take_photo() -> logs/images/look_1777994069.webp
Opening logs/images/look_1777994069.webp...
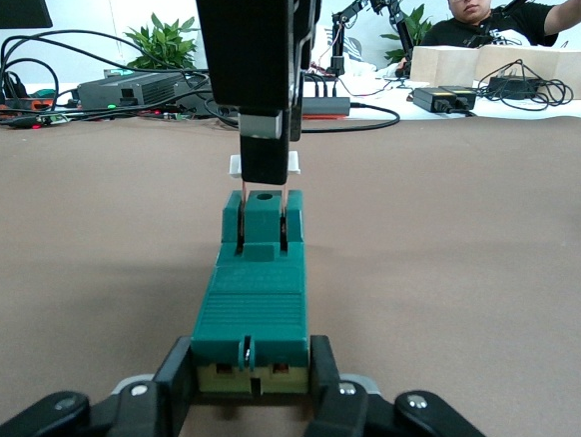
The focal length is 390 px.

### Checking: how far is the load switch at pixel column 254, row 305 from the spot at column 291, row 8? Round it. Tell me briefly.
~0.11 metres

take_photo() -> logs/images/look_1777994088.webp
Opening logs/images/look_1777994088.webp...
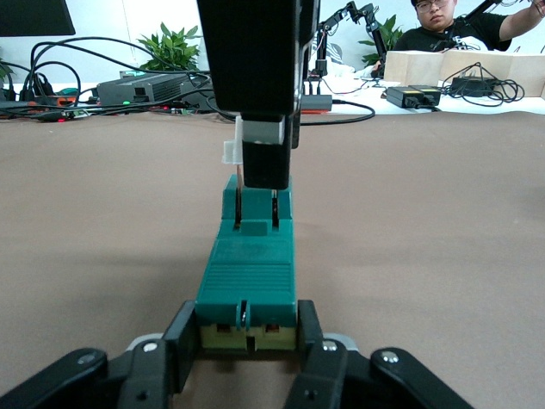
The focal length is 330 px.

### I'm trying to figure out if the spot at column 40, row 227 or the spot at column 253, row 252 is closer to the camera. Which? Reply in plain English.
The spot at column 253, row 252, by the look of it.

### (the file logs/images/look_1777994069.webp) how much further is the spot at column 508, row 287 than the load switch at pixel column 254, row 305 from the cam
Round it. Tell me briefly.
Around 0.06 metres, I think.

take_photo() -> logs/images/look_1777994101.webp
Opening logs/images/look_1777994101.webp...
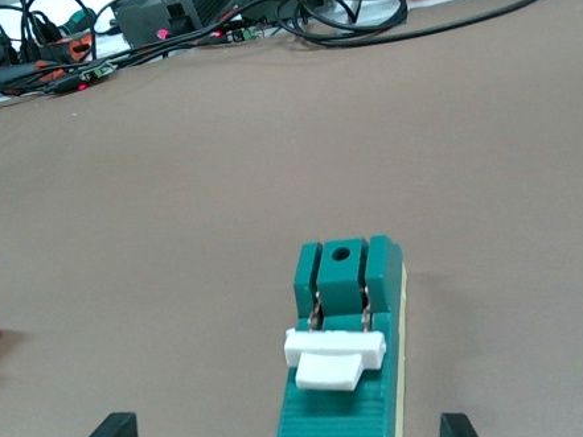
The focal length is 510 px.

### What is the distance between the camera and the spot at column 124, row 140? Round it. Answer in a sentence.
The depth is 0.52 metres.

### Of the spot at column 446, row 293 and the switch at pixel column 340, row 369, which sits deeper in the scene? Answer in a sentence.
It's the spot at column 446, row 293.

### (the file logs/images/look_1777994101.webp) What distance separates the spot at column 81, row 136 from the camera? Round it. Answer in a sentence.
The depth is 0.56 metres.

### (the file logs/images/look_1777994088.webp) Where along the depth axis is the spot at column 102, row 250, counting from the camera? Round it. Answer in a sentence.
That's 0.23 metres.

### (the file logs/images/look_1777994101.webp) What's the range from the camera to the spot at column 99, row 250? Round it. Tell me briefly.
Roughly 0.38 metres.

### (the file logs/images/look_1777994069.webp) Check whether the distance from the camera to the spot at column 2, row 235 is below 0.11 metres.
no

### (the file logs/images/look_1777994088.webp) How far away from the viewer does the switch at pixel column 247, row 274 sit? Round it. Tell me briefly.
Maybe 0.15 metres.

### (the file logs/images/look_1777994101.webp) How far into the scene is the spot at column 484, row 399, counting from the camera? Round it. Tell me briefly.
0.20 metres.

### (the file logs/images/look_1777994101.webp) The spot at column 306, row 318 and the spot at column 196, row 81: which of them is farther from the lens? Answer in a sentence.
That would be the spot at column 196, row 81.

